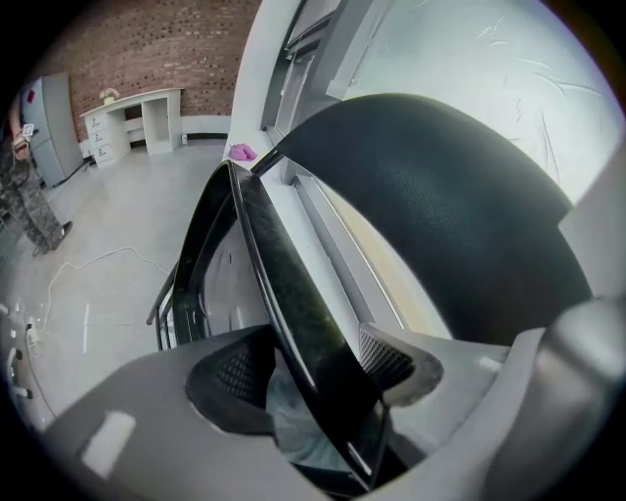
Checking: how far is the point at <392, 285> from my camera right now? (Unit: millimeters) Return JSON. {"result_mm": 340}
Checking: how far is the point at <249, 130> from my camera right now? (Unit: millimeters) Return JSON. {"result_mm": 946}
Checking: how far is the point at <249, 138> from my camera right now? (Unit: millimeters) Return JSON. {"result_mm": 813}
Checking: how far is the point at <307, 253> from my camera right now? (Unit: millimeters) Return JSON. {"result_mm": 402}
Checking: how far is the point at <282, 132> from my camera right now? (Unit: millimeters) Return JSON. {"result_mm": 1018}
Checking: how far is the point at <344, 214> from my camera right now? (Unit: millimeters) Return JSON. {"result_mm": 468}
